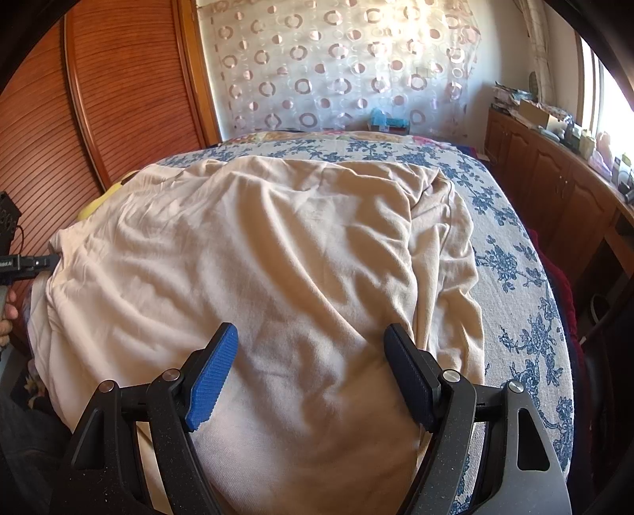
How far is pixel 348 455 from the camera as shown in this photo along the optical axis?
0.08 m

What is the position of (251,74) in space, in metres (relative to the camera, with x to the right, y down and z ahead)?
(-0.521, -1.653, 1.630)

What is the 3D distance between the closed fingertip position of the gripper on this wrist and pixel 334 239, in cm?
6.4

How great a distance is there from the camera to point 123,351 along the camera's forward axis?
0.12m

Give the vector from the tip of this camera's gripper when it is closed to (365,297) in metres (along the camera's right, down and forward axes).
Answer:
(0.029, -0.018, 0.000)

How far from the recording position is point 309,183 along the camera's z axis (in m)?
0.22

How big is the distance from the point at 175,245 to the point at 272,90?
2141 mm

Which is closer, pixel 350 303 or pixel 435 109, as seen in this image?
pixel 350 303

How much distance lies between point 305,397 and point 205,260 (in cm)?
11.7

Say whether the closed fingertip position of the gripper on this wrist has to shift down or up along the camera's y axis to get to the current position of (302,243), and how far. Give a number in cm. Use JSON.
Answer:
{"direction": "up", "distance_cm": 4.9}

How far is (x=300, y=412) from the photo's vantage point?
9.7cm

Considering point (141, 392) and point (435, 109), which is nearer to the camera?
point (141, 392)

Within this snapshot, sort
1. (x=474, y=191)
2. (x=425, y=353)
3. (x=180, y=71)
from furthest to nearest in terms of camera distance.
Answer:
(x=180, y=71), (x=474, y=191), (x=425, y=353)

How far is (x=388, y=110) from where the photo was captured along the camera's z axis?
164.6 centimetres

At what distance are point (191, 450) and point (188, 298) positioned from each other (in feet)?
0.39

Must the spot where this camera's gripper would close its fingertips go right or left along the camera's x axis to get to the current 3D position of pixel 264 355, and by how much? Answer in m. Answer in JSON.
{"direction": "left", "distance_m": 0.024}

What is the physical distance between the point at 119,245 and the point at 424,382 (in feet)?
0.98

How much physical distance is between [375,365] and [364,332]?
1.8 centimetres

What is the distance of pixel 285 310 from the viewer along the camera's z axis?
5.09 inches

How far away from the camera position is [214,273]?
15.6 cm

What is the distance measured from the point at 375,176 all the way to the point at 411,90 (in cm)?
194.4

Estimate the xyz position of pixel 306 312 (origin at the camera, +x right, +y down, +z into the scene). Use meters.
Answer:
(-0.002, 0.026, 0.126)

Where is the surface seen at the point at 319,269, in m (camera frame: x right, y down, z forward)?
(0.005, 0.004, 0.146)

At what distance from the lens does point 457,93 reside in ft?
4.32

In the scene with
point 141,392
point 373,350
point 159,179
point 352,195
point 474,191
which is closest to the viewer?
point 141,392

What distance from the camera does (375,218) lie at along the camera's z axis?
0.17 m

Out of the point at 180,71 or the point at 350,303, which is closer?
the point at 350,303
